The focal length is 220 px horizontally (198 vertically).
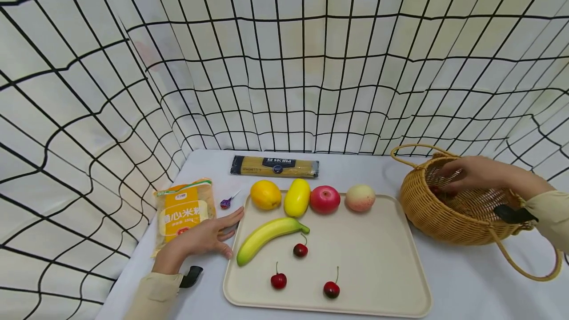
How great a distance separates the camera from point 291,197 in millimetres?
561

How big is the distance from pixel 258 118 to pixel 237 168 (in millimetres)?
182

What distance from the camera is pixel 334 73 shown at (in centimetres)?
54.0

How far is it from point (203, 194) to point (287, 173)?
0.250 m

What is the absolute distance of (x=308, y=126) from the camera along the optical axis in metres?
0.684

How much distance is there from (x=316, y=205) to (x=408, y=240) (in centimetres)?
23.8

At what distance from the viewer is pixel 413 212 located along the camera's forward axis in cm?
51.6

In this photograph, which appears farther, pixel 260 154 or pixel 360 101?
pixel 260 154

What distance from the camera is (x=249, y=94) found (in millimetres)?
607

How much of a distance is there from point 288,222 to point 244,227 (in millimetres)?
114

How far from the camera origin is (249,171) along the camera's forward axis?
26.11 inches

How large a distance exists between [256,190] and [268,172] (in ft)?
0.389

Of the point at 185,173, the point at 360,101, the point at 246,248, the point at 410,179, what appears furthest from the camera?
the point at 185,173

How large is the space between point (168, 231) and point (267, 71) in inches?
19.12

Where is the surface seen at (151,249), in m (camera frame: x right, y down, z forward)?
(-0.333, 0.232, 0.504)

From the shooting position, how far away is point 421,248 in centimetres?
51.4

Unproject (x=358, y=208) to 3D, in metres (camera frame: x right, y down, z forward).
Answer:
(0.165, 0.141, 0.557)

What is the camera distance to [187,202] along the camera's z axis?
553 millimetres

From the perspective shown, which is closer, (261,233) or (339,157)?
(261,233)

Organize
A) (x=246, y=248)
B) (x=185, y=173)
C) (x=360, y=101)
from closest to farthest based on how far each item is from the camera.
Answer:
(x=246, y=248), (x=360, y=101), (x=185, y=173)

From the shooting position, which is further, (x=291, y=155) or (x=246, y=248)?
(x=291, y=155)

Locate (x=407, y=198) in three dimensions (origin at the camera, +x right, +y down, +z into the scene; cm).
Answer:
(27.9, 10.7, 53.2)

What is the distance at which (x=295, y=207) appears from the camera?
545 mm
